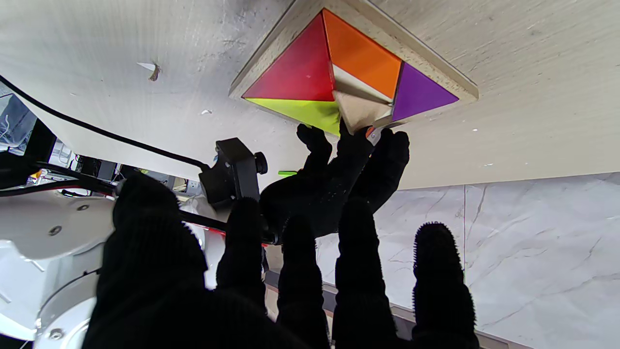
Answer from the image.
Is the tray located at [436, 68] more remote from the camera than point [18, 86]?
No

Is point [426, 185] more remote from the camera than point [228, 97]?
Yes

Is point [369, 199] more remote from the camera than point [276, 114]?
No

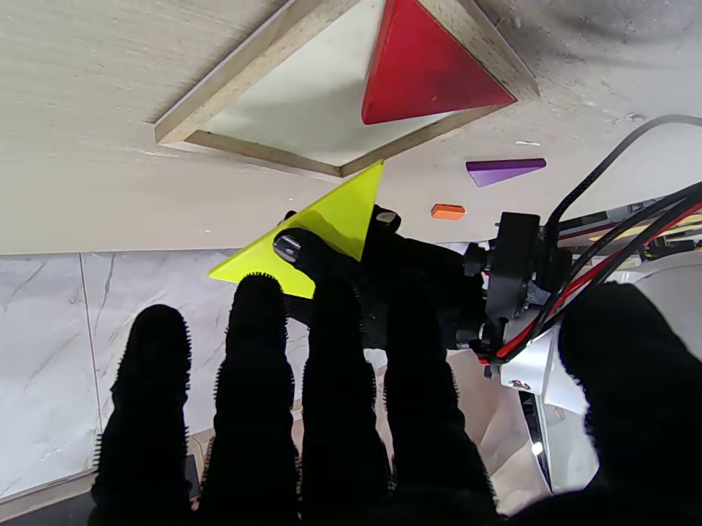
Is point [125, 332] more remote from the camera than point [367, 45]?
Yes

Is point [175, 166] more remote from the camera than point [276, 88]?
Yes

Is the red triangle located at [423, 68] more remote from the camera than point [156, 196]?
No

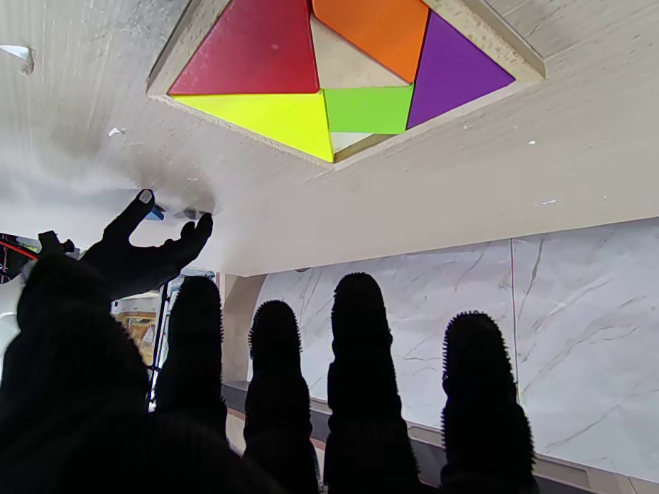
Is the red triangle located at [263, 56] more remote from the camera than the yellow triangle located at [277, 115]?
No

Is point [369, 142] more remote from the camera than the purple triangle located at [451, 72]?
Yes

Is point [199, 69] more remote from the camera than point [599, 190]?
No

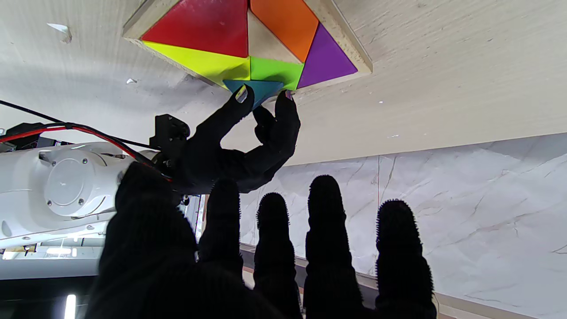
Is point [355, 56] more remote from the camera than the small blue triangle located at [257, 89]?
No

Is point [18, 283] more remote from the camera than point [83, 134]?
Yes

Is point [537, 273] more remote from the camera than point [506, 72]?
Yes

